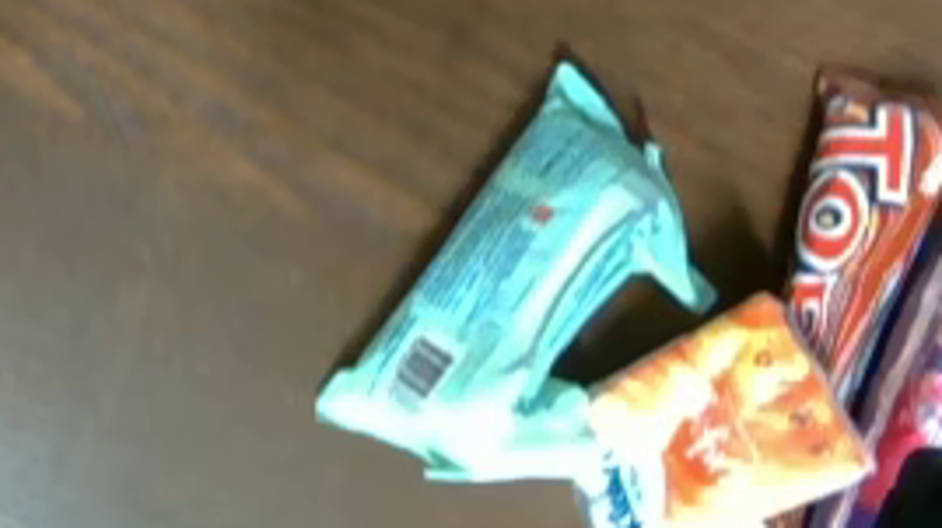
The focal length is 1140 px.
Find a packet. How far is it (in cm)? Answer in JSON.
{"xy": [719, 421], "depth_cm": 30.1}
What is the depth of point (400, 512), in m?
0.341
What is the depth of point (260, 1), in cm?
35.2
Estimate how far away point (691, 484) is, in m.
0.301
